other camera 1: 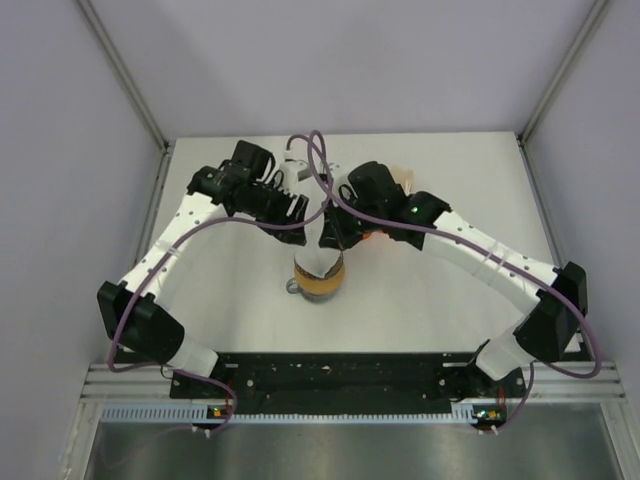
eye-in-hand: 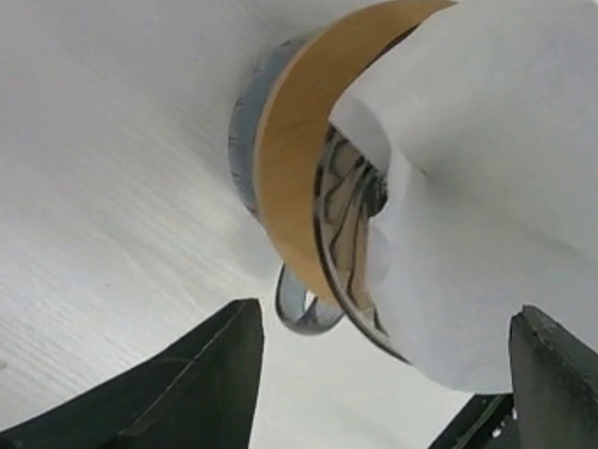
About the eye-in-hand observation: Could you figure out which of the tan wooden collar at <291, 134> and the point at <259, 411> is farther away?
point at <259, 411>
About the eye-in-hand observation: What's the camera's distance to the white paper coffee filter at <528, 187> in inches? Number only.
7.7
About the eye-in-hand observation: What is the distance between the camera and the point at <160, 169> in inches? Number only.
13.1
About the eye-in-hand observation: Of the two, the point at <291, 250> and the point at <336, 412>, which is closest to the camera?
point at <291, 250>
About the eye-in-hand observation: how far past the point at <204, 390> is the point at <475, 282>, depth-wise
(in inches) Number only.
3.6
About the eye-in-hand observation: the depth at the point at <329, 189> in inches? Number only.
7.2
